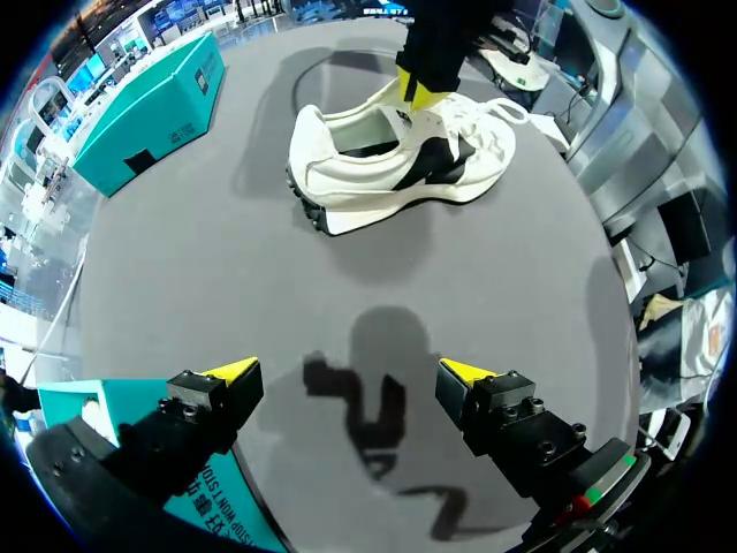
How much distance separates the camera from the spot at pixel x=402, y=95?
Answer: Roughly 6.9 in from the viewpoint.
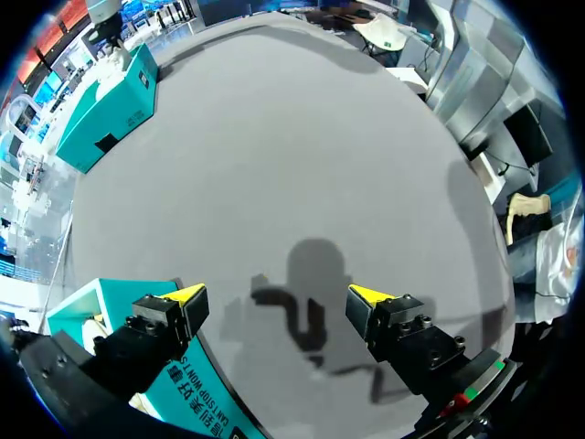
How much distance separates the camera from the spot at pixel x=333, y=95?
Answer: Roughly 12.6 in from the viewpoint.
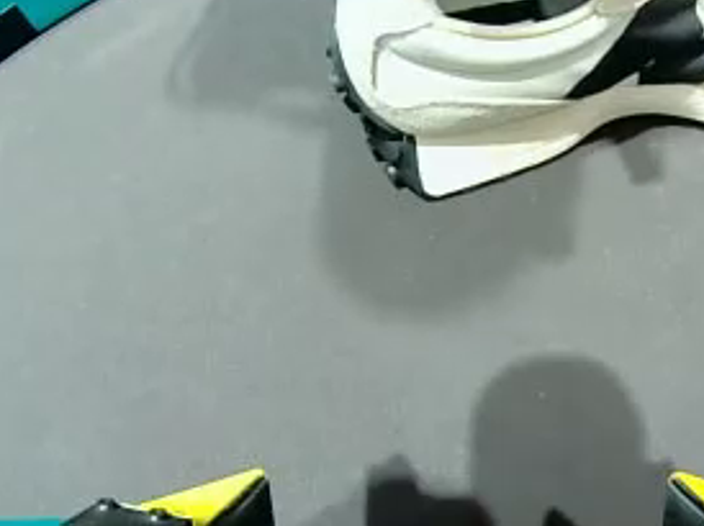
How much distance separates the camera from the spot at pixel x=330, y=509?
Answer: Roughly 8.5 in from the viewpoint.
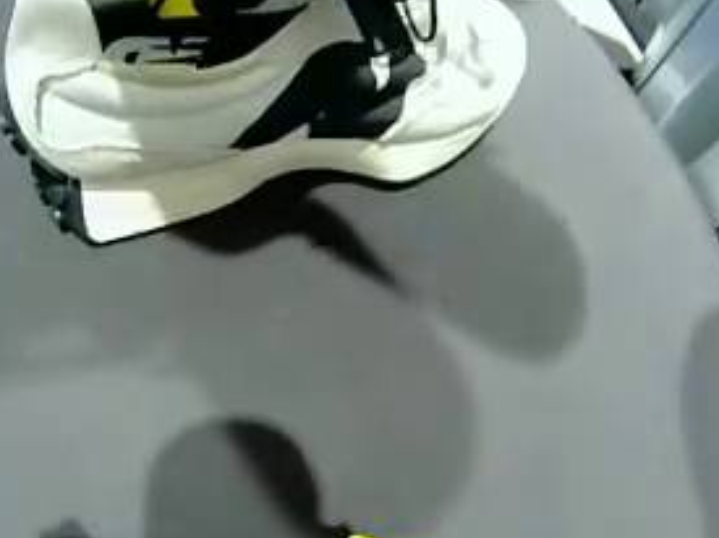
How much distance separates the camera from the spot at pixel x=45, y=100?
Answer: Roughly 6.5 in from the viewpoint.
